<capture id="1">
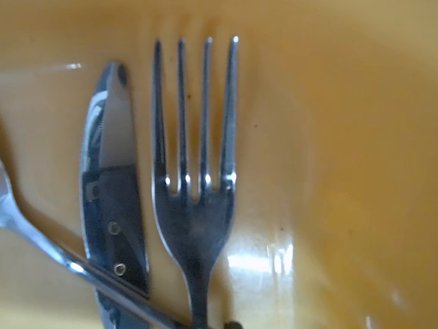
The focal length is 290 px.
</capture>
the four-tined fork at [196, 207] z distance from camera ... 7.9 centimeters.
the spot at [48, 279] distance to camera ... 8.4 centimeters.
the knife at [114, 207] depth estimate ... 7.8 centimeters.
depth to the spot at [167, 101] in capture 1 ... 7.2 centimeters.
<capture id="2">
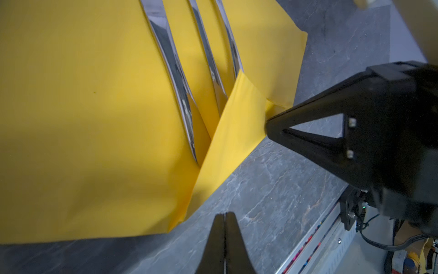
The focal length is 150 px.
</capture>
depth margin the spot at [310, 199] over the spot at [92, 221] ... 13.1 centimeters.
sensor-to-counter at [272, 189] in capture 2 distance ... 16.6 centimeters.
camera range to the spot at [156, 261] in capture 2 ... 10.3 centimeters.
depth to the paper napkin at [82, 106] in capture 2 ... 7.7 centimeters.
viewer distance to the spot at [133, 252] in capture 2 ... 9.5 centimeters.
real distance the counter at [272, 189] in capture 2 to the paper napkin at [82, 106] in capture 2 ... 16.8 centimeters.
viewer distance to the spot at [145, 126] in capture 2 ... 9.3 centimeters.
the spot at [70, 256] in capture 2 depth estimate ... 7.9 centimeters.
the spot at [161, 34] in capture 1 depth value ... 6.6 centimeters.
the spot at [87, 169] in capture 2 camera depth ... 8.0 centimeters.
